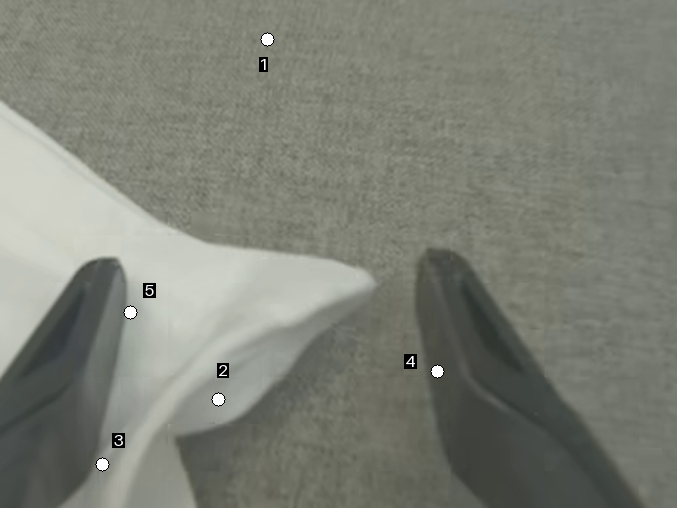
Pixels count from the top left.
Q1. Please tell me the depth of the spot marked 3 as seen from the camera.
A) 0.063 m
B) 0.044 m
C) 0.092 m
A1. C)

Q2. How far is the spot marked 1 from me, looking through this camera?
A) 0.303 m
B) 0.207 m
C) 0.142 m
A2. C)

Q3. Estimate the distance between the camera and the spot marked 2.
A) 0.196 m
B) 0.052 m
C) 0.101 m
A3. C)

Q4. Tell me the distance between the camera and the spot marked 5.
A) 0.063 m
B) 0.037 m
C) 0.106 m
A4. C)

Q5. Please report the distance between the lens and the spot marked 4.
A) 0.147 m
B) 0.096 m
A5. B)

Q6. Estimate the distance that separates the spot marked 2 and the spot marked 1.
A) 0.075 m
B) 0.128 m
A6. A)

